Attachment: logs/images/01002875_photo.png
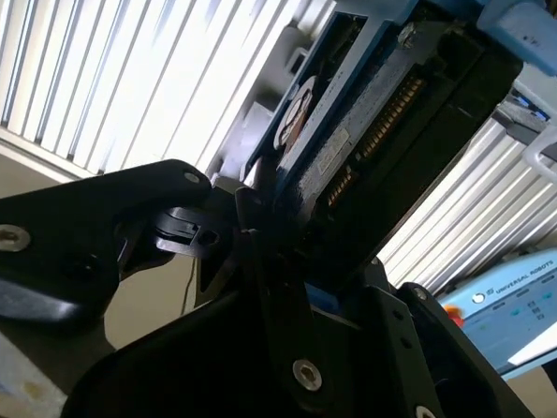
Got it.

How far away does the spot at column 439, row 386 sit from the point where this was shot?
3.7 inches from the camera.
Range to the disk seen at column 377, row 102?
3.8 inches, roughly.
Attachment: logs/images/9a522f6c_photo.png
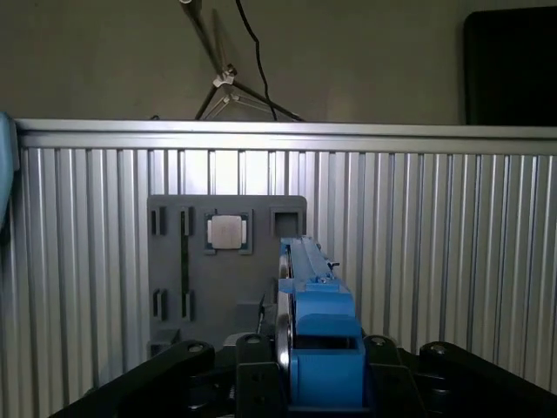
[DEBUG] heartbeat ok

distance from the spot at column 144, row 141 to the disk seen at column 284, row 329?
The distance is about 15.7 inches.
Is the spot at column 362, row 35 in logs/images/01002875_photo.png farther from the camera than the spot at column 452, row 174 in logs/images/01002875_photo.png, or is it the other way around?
The spot at column 452, row 174 in logs/images/01002875_photo.png, by depth.
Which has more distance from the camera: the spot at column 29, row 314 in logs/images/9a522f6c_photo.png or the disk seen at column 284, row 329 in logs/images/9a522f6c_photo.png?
The spot at column 29, row 314 in logs/images/9a522f6c_photo.png lies farther out.
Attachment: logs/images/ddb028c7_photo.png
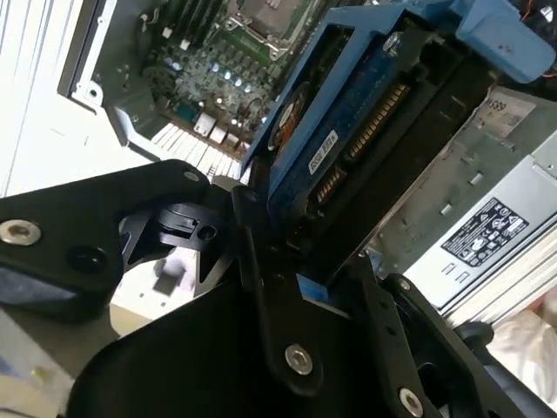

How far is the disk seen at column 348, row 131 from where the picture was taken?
Approximately 3.8 inches.
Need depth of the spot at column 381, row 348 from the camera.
3.0 inches or so.
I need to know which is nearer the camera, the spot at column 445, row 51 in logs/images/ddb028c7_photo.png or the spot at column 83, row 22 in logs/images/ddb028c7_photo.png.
The spot at column 445, row 51 in logs/images/ddb028c7_photo.png is nearer the lens.
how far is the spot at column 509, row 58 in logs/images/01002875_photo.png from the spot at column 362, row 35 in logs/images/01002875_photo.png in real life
1.9 inches
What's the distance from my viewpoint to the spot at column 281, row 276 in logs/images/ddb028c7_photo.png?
It's about 3.3 inches away.
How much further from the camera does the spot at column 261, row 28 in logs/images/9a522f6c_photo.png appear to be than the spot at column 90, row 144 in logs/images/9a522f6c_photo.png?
Depth difference is 30.3 inches.
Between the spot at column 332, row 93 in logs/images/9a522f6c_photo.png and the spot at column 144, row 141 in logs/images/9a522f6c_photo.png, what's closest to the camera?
The spot at column 144, row 141 in logs/images/9a522f6c_photo.png is nearer the lens.
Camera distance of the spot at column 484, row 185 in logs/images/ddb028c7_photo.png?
I'd say 12.1 inches.
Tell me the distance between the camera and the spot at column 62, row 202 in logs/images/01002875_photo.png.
3.0 inches from the camera.
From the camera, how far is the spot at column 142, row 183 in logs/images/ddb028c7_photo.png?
I'd say 3.6 inches.
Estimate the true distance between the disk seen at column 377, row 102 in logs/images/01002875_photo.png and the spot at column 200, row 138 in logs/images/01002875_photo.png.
Around 15.0 inches, point to point.
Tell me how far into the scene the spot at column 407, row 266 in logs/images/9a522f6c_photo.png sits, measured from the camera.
That's 18.3 inches.
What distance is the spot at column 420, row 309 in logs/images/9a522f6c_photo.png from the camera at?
That's 18.4 inches.
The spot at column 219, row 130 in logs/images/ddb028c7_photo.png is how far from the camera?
15.4 inches from the camera.
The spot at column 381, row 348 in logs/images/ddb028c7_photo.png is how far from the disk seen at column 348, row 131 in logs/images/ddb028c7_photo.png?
Somewhere around 2.3 inches.
